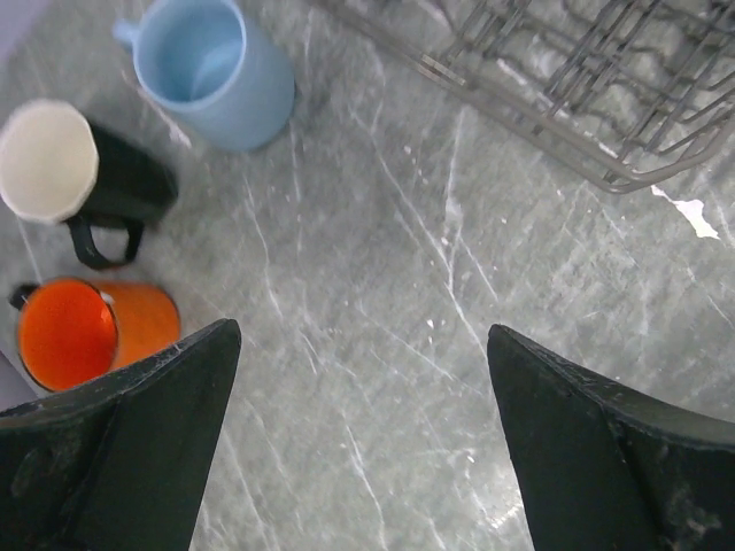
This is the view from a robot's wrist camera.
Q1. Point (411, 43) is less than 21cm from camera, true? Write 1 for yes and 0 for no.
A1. 0

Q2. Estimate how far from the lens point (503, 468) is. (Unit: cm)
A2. 35.1cm

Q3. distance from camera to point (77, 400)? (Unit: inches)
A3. 3.2in

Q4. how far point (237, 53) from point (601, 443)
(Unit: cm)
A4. 41.8cm

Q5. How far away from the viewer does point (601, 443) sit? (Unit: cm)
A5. 8.2cm

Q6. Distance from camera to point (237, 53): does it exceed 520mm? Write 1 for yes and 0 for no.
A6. 0

